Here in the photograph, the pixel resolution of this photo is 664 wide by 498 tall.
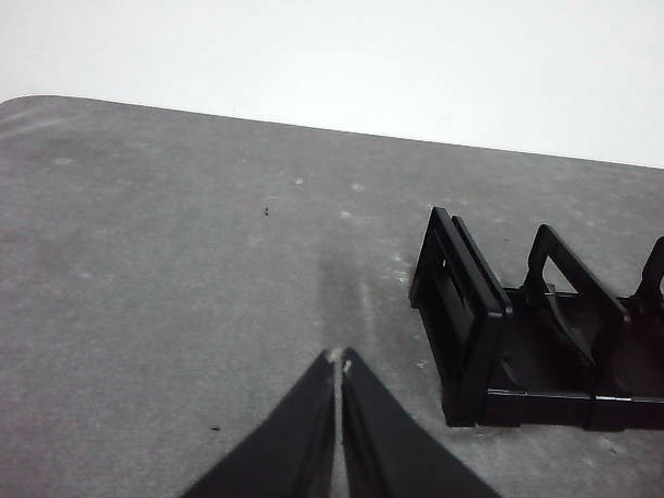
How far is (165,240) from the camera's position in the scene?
1.345 feet

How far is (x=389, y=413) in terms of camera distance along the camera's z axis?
0.090 meters

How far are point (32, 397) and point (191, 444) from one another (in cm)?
8.9

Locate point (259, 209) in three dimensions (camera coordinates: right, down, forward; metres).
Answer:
(-0.070, -0.038, 0.479)

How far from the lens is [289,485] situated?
7.1 centimetres

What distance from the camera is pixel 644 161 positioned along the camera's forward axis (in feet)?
2.526

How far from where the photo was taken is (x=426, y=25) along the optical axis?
661 millimetres

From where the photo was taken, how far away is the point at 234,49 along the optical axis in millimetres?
672

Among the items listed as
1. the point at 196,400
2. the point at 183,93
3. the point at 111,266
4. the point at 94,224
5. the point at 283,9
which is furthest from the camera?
the point at 183,93

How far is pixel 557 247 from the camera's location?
32.7cm

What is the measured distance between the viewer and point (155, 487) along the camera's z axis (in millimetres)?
228

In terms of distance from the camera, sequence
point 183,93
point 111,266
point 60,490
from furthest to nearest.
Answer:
point 183,93
point 111,266
point 60,490

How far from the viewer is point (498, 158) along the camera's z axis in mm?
717

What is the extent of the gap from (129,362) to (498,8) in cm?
62.4

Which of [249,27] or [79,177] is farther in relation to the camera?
[249,27]

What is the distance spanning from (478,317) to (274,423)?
18.5 cm

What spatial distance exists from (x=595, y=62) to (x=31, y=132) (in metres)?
0.730

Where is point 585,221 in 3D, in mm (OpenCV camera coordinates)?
(286, -31, 558)

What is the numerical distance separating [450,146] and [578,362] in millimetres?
485

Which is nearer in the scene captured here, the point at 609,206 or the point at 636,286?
the point at 636,286

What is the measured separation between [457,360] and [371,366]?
0.059 meters

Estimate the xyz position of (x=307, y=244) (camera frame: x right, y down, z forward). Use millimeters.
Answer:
(-21, -4, 433)
